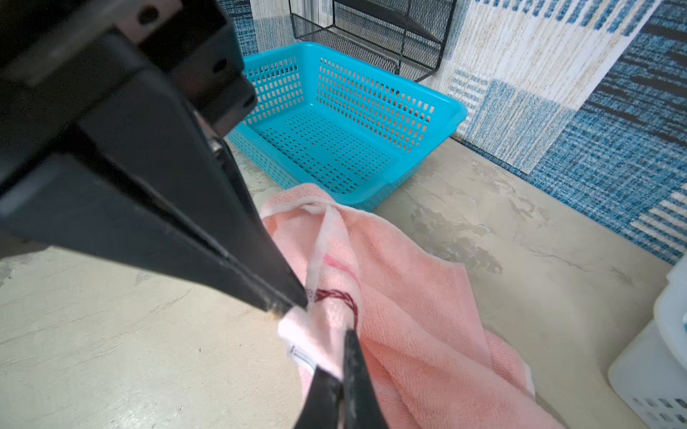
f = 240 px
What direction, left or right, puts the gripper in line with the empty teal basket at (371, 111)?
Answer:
right
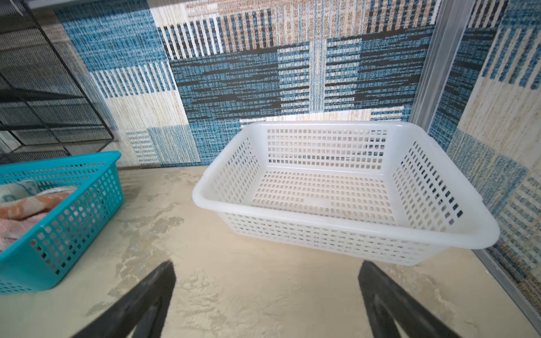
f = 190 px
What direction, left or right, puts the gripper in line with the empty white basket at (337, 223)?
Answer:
right
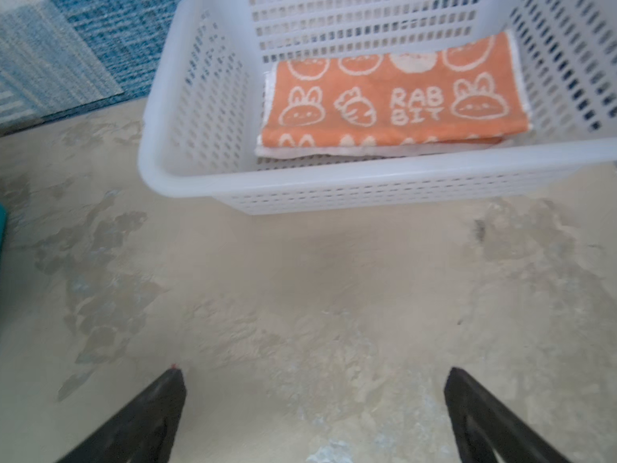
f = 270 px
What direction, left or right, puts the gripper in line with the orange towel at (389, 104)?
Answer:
right
